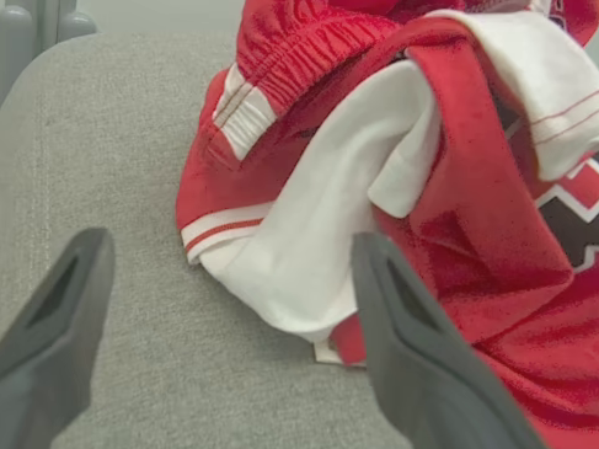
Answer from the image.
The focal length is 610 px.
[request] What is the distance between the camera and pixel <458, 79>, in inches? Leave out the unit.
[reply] 6.5
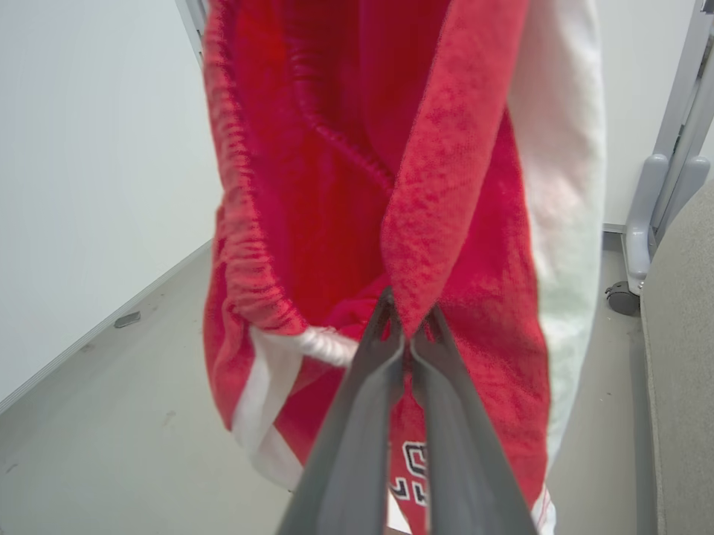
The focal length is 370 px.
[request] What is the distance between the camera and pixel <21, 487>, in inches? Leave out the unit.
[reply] 23.6
